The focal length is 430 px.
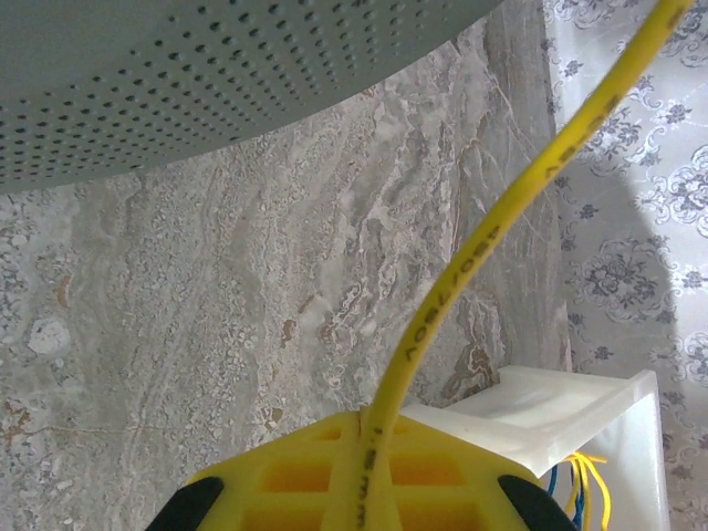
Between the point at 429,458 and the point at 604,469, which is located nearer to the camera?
the point at 429,458

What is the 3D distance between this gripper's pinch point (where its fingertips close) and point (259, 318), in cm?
9.0

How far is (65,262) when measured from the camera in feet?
0.433

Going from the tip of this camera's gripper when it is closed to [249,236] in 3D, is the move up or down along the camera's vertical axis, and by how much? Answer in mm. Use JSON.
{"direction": "up", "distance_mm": 47}

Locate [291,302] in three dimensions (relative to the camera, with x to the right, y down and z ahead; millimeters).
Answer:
(-27, 15, 183)

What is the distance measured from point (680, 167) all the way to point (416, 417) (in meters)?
0.262

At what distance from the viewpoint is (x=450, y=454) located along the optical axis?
0.231 ft

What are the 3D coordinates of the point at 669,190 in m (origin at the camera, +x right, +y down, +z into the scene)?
(0.225, -0.054, 0.305)

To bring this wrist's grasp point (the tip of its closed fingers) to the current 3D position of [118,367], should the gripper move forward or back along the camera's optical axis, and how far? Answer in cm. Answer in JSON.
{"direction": "forward", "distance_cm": 4.6}

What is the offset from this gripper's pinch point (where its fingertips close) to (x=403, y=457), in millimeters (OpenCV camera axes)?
(7, -4, -22)

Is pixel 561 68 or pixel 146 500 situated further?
pixel 561 68

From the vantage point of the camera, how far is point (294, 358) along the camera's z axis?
182 mm

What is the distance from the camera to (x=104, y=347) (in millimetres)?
137

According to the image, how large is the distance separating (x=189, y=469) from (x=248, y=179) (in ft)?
0.361

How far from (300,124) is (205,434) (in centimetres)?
13.1

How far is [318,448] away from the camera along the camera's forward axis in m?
0.073

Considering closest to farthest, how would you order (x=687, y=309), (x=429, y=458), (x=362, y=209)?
(x=429, y=458) < (x=362, y=209) < (x=687, y=309)

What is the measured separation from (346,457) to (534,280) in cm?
28.1

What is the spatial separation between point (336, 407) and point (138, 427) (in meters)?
0.083

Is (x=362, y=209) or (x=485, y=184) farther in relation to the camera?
(x=485, y=184)

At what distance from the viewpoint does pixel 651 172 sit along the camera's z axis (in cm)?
31.3

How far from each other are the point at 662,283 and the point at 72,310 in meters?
0.362

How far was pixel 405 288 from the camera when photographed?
8.94 inches

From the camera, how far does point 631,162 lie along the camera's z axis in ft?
1.054

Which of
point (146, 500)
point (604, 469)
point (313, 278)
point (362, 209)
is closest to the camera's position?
point (146, 500)

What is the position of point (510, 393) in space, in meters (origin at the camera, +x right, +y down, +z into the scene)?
(0.089, 0.073, 0.246)

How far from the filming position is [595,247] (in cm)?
34.6
